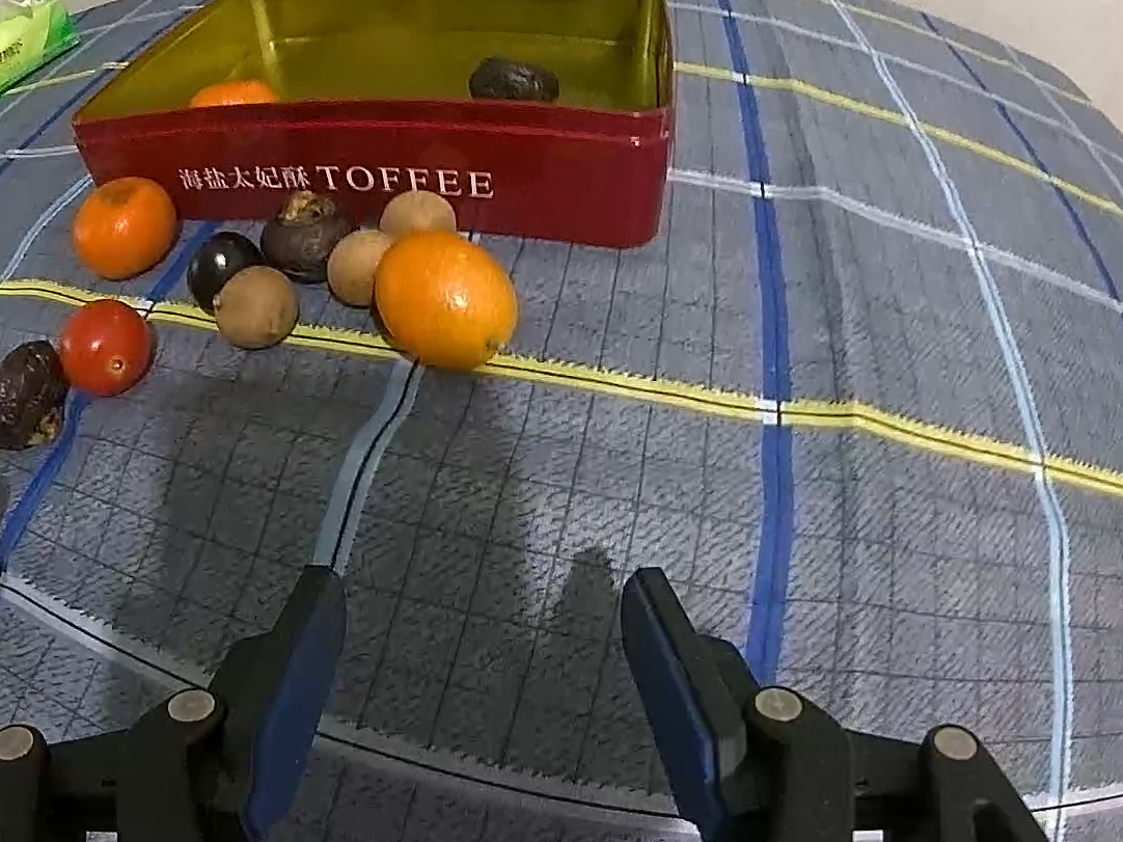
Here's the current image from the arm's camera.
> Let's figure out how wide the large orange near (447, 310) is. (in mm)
It's about 40 mm across.
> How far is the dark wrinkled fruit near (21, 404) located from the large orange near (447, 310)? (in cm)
Straight line: 13.5 cm.
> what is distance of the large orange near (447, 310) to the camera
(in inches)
Maybe 6.4 in.
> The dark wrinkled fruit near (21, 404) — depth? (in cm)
Roughly 16.0 cm from the viewpoint.
